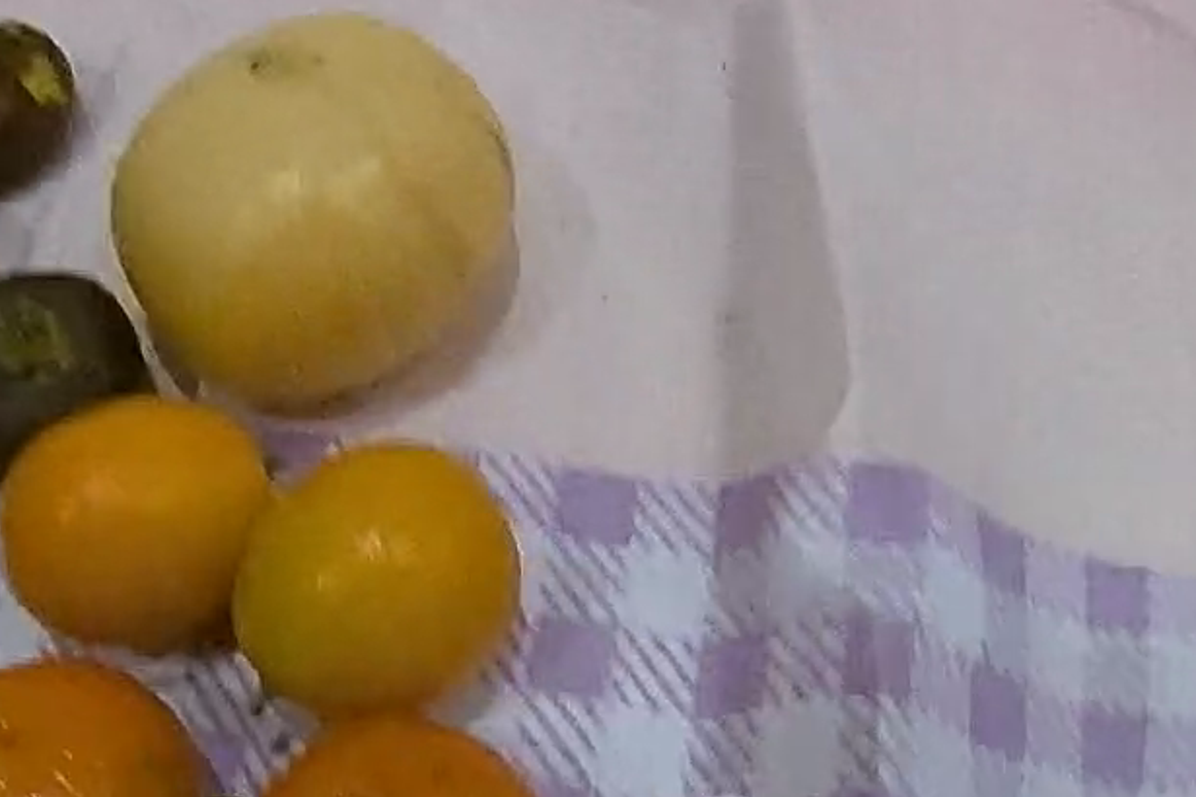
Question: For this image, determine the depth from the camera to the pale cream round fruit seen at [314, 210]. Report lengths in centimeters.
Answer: 16.3 centimetres

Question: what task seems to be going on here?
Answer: unclear, maybe picking or sorting fruit

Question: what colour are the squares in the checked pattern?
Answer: The squares are light purple and white.

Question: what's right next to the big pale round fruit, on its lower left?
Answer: a dark green fruit, partly cut off

